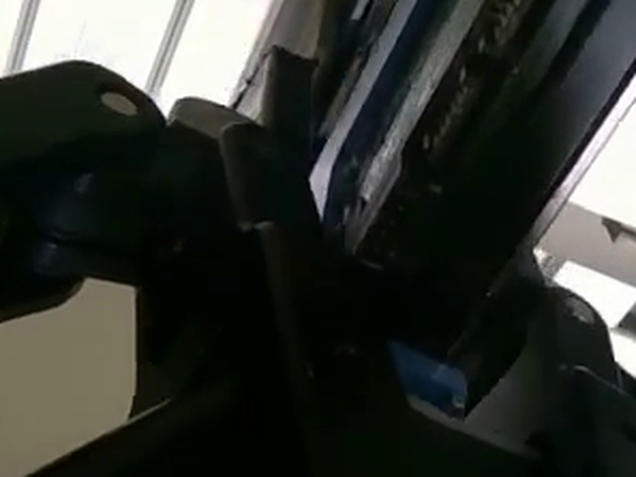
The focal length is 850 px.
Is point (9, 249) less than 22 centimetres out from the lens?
yes
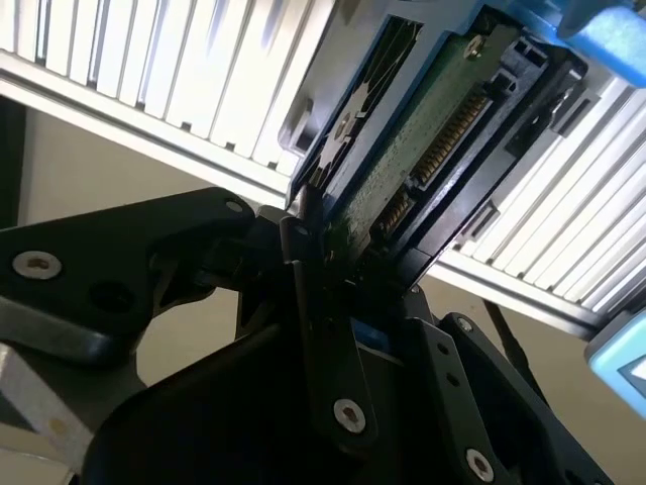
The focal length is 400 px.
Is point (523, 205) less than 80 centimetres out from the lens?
yes
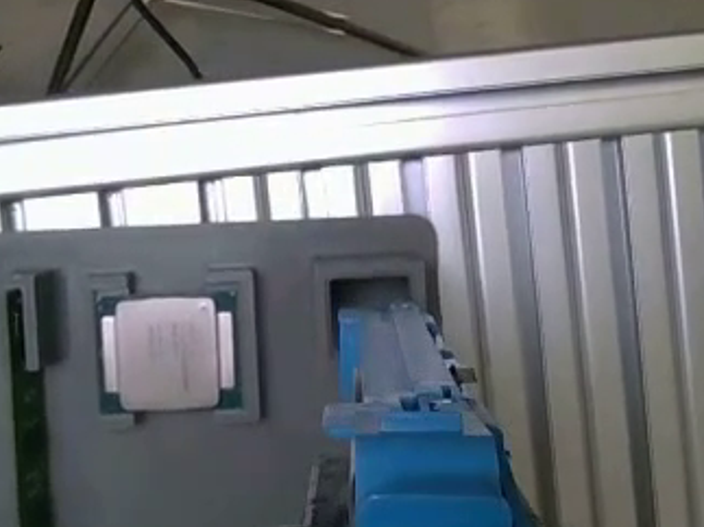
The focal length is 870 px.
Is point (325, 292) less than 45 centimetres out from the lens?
yes
